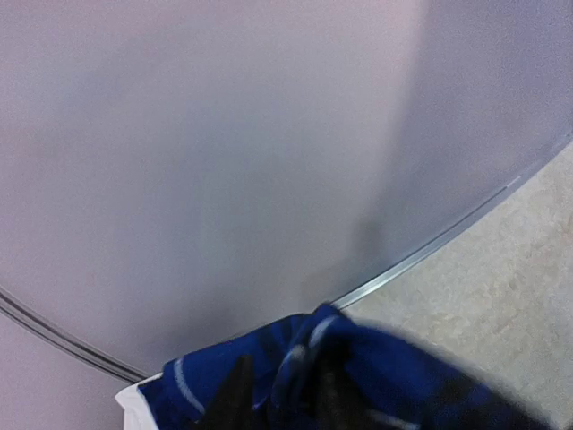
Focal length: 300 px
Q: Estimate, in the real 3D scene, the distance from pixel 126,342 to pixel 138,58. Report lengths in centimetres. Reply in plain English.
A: Around 50.3 cm, point to point.
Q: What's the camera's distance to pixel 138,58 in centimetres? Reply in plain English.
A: Somewhere near 25.7 cm.
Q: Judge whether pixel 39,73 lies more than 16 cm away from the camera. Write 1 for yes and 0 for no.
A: 1
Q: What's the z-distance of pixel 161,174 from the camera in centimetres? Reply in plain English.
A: That's 33.6 cm.
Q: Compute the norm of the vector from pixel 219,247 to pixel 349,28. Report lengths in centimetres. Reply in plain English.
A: Close to 32.6 cm.
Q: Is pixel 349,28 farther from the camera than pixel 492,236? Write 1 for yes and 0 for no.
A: 0
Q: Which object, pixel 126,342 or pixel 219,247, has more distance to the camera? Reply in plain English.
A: It's pixel 126,342.
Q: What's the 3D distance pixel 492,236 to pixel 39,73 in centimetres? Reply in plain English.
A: ~69.2 cm
